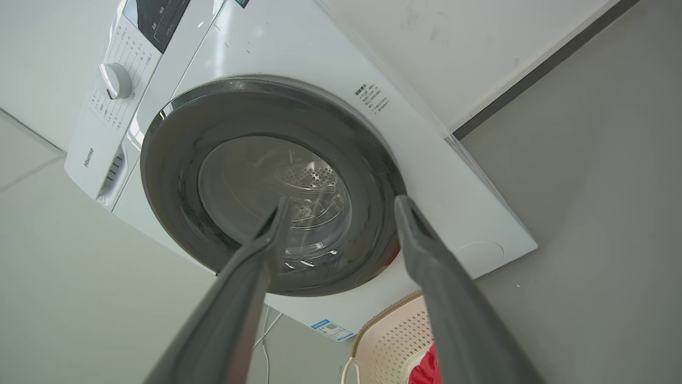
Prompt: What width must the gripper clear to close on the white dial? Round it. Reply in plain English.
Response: Just about 4 cm.

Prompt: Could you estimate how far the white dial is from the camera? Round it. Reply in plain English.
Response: That's 40 cm.

